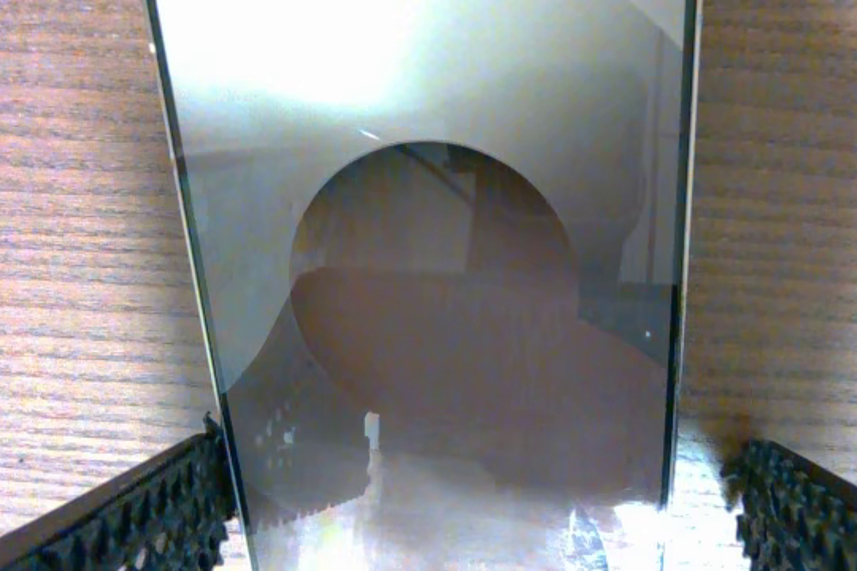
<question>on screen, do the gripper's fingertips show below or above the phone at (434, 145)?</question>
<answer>below</answer>
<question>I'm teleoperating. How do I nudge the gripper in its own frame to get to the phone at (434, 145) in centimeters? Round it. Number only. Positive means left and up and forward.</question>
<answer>1, 6, 1</answer>
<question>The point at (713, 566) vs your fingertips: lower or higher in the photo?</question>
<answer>lower</answer>
